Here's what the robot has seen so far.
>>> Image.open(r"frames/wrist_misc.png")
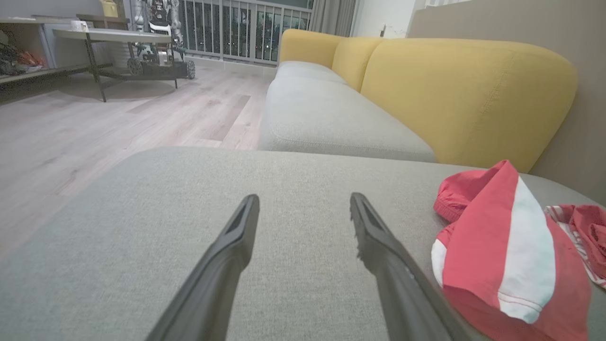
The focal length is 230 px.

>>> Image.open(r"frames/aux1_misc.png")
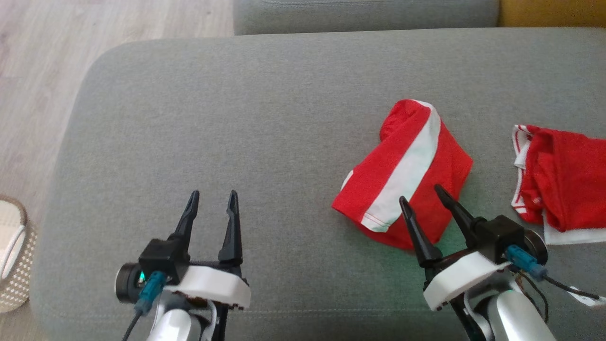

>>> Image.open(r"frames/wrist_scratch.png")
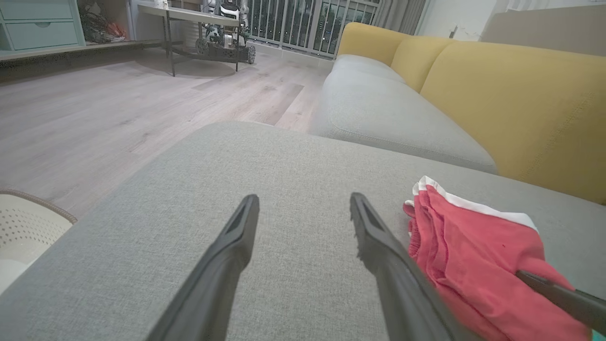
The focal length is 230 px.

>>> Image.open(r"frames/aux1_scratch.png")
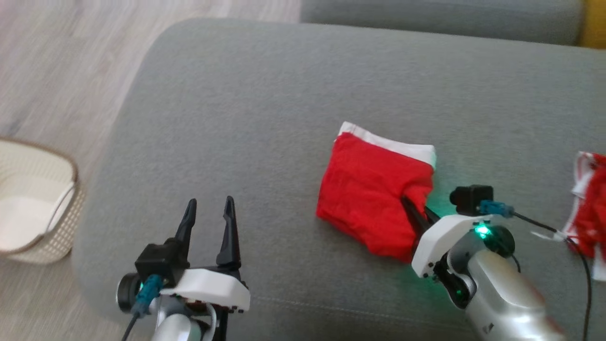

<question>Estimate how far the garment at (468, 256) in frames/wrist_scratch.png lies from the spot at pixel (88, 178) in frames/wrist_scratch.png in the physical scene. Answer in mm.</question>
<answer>Roughly 1091 mm in a straight line.</answer>
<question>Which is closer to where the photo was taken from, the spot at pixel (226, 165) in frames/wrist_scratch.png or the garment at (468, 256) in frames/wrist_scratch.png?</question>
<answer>The garment at (468, 256) in frames/wrist_scratch.png is the nearer one.</answer>
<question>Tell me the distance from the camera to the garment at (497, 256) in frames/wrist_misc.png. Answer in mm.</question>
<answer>The garment at (497, 256) in frames/wrist_misc.png sits about 209 mm away.</answer>
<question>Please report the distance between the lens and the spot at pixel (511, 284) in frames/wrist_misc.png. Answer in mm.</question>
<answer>I'd estimate 192 mm.</answer>
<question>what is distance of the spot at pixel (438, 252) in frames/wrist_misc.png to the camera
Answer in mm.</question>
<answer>Somewhere near 249 mm.</answer>
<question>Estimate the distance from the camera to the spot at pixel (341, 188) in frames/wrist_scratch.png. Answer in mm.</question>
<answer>Estimated at 332 mm.</answer>
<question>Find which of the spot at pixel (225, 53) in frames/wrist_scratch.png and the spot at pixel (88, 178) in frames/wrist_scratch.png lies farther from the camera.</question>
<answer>The spot at pixel (225, 53) in frames/wrist_scratch.png is farther.</answer>
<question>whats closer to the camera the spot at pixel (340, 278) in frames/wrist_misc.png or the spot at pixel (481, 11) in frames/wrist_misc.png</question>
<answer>Should be the spot at pixel (340, 278) in frames/wrist_misc.png.</answer>
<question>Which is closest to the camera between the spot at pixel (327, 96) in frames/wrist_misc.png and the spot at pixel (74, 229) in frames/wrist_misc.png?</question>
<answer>The spot at pixel (74, 229) in frames/wrist_misc.png is nearer the lens.</answer>
